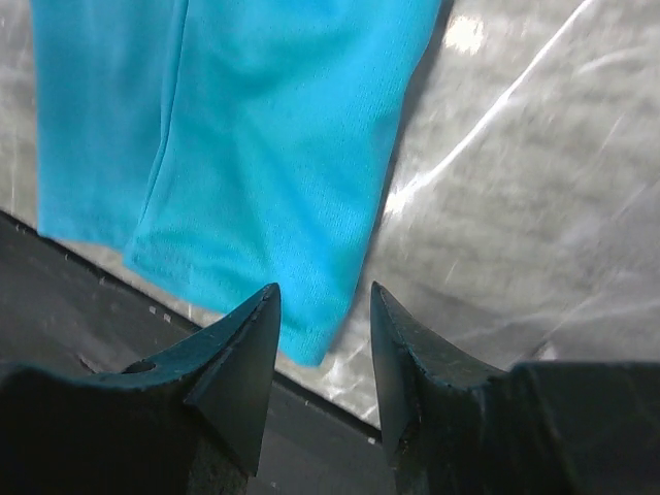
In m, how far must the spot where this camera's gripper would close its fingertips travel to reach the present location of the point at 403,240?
0.041

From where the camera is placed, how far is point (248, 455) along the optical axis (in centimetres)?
10.1

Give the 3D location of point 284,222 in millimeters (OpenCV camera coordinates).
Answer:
(-24, -10, 181)

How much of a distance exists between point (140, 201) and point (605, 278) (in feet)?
0.693

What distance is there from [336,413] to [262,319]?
10.9 centimetres

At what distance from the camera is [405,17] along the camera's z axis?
13.3cm

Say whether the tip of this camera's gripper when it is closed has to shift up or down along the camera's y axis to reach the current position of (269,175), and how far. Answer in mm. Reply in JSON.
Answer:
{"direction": "up", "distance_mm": 49}

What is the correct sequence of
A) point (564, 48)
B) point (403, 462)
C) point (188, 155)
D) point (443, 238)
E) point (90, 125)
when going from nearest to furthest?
point (403, 462) → point (564, 48) → point (443, 238) → point (188, 155) → point (90, 125)

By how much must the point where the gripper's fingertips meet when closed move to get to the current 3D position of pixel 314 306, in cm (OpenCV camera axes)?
(-0.5, 0.9, 3.0)

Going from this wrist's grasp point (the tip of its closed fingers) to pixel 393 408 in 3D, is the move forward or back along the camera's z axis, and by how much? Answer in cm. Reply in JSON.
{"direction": "back", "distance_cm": 6.2}

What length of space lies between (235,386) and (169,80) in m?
0.141

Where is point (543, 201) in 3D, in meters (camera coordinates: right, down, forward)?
(0.072, -0.015, 0.142)

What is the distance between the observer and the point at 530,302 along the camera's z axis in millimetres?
152

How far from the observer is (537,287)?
150 millimetres

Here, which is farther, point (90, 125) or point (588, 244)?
point (90, 125)

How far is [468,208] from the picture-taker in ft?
0.500

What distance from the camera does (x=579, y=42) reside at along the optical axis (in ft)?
0.416

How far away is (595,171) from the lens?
134 millimetres

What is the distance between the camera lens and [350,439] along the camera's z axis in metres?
0.201

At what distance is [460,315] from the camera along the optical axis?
0.164 m

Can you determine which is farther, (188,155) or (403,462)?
(188,155)

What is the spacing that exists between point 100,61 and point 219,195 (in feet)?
0.319

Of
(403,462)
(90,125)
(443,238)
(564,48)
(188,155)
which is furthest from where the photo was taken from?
(90,125)

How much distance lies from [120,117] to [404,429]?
20.5cm

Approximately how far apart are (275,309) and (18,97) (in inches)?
8.79

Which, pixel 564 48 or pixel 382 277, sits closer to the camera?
pixel 564 48

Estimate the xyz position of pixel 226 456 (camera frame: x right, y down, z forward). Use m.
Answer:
(-0.023, 0.043, 0.082)
